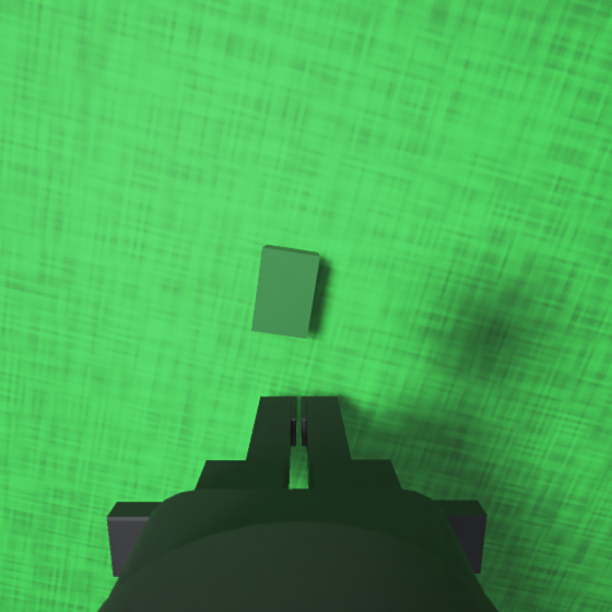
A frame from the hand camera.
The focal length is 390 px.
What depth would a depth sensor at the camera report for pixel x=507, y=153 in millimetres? approx. 145 mm
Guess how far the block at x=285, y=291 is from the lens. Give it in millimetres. approx. 138 mm
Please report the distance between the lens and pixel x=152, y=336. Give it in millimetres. approx. 161 mm
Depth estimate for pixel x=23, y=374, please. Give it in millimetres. approx. 164 mm
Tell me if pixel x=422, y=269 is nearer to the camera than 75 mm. no
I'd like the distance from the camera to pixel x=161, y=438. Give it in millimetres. approx. 171 mm
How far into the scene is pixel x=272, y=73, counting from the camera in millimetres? approx. 139 mm
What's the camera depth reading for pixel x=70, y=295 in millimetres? approx. 157 mm
